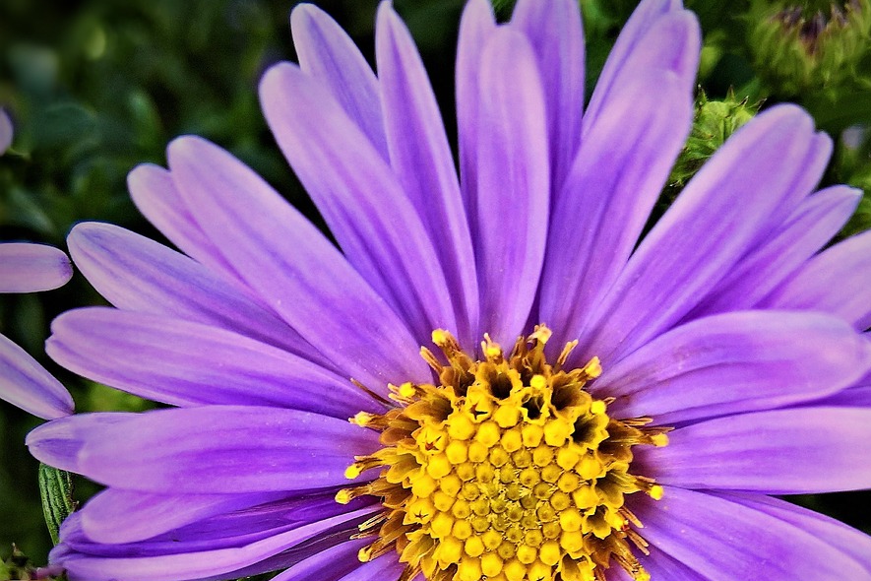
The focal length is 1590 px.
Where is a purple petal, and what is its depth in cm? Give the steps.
Pixel: (206, 448)
Edges: (30, 445), (372, 450)
Apparent size = sqrt((372 - 30)^2 + (450 - 445)^2) = 342 px
Physical size ≈ 1.5 cm
Depth = focal length * physical size / apparent size = 1590 * 1.5 / 342 = 7.0 cm
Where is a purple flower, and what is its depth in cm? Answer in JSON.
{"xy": [513, 457], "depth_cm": 7.6}
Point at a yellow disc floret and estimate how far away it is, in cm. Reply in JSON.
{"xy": [505, 485], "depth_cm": 7.6}
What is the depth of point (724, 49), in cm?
8.0
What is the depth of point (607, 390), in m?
0.075
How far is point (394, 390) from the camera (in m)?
0.075
